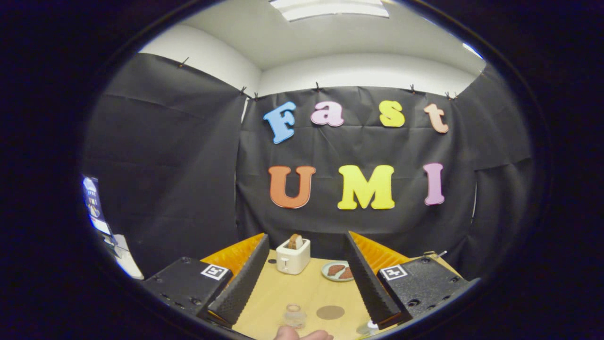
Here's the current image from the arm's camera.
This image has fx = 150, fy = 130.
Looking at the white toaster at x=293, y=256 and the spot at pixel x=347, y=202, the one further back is the spot at pixel x=347, y=202.
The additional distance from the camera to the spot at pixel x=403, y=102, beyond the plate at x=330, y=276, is 28.2 centimetres.
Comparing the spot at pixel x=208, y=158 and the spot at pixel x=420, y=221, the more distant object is the spot at pixel x=208, y=158.
